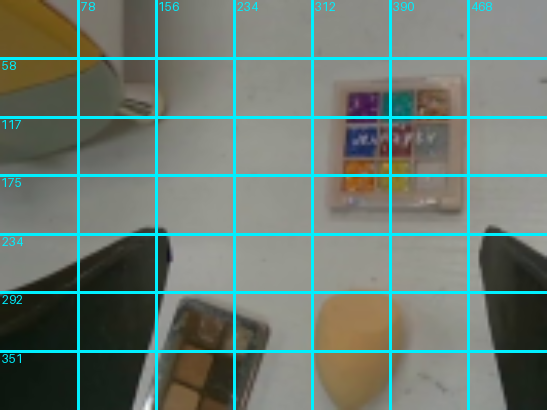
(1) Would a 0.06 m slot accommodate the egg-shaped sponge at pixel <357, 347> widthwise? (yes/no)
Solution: Yes
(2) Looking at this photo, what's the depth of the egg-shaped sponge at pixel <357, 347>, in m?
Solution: 0.261
